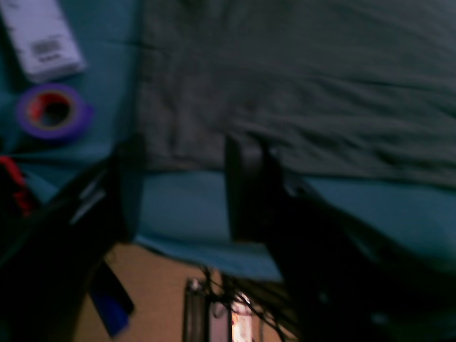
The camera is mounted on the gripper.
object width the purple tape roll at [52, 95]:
57 mm
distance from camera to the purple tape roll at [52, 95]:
215 mm
